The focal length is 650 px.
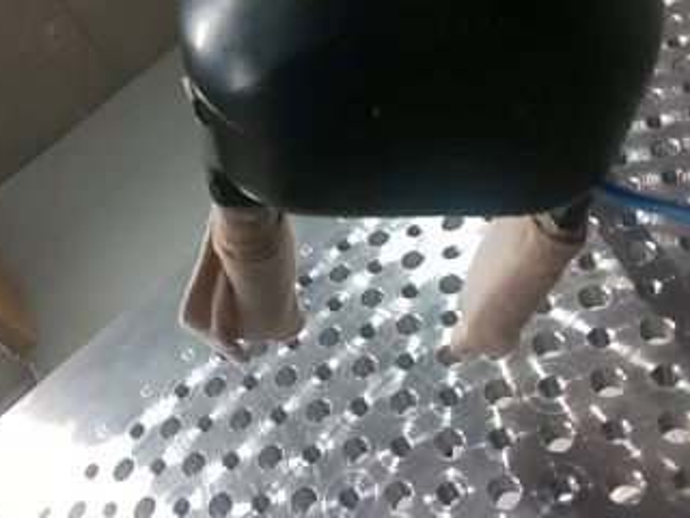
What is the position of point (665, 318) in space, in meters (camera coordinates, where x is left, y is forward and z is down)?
(-0.086, 0.177, 0.016)

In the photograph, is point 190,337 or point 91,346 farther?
point 91,346

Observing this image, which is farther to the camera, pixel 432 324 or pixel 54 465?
pixel 54 465

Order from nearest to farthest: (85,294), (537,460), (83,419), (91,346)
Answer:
(537,460) → (83,419) → (91,346) → (85,294)

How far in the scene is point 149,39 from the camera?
222.2cm

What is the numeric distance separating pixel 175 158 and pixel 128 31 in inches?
26.51

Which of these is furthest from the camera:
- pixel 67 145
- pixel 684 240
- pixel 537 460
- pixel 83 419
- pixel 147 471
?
pixel 67 145

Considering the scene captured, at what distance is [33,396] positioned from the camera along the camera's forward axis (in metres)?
0.264

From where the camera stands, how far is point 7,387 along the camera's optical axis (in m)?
1.384

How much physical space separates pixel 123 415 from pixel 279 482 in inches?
2.97

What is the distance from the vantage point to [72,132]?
216.8 cm

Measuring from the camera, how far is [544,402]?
6.87 inches

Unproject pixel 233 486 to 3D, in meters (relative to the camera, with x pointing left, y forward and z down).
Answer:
(0.034, 0.197, 0.069)

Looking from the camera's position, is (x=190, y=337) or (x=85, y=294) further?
(x=85, y=294)

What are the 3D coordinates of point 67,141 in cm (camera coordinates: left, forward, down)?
(89.3, 213.4, -37.8)

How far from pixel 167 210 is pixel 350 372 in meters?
1.485

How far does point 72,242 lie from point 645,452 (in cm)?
172.1

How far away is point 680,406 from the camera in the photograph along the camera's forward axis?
159 millimetres

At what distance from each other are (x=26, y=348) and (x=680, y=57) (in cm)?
143.6

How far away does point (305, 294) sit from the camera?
23.9 cm

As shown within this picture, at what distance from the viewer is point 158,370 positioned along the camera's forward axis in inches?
9.63

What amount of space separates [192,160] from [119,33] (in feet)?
2.379

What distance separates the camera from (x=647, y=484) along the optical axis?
0.494 feet
